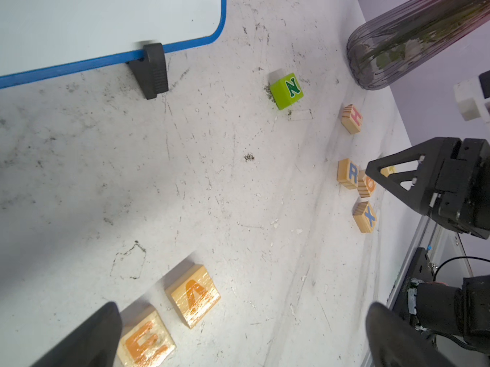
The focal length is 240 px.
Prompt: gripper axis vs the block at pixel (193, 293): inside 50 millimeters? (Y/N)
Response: N

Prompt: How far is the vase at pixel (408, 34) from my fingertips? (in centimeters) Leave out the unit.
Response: 42

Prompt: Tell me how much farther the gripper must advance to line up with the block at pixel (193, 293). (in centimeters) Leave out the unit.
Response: 6

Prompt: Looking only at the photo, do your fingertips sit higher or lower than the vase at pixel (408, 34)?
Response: lower

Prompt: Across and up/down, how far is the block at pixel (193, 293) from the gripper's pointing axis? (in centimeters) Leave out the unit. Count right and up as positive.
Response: (-4, -6)

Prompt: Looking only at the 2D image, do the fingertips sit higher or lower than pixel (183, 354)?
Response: higher

